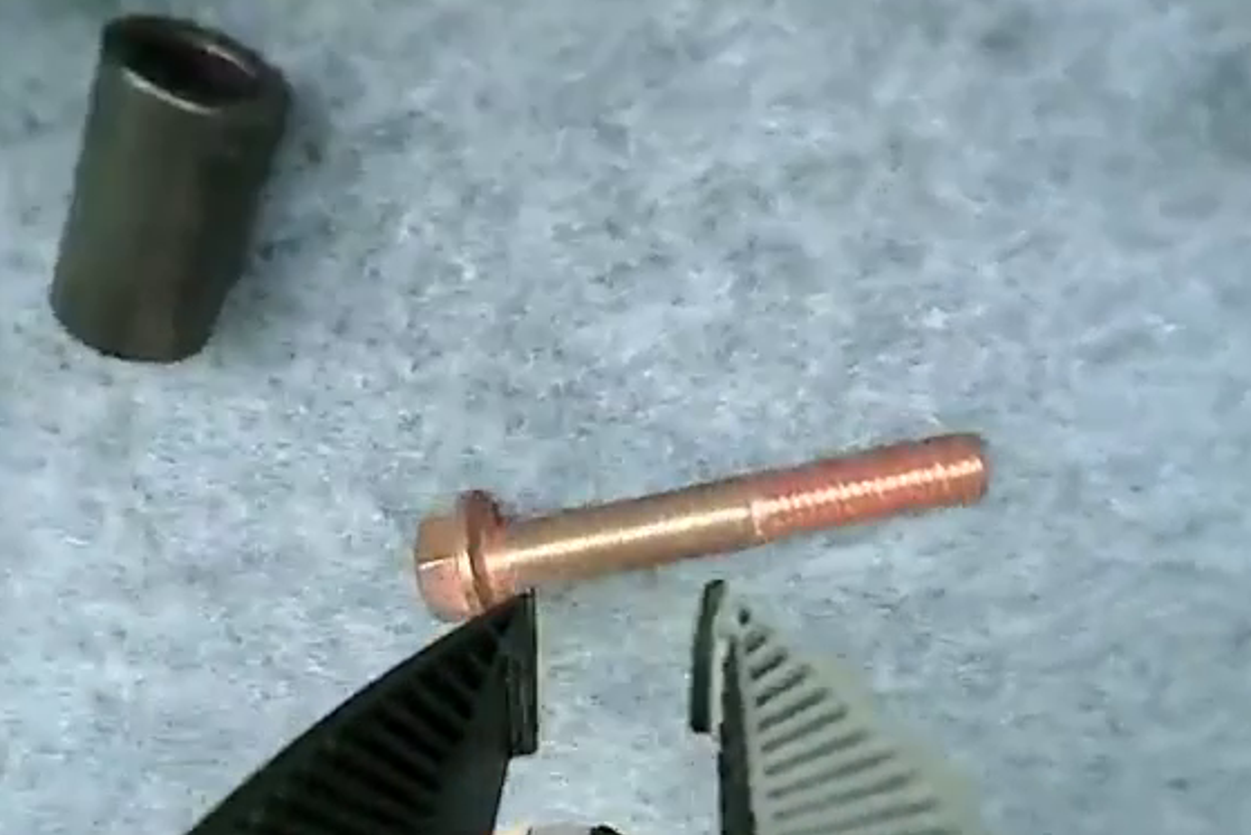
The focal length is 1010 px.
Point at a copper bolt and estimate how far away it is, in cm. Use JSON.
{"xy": [699, 522], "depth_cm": 13.7}
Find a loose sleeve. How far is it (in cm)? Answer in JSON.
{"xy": [168, 186], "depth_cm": 10.5}
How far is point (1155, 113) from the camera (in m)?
0.10
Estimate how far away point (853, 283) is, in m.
0.12
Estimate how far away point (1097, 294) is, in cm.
11.4
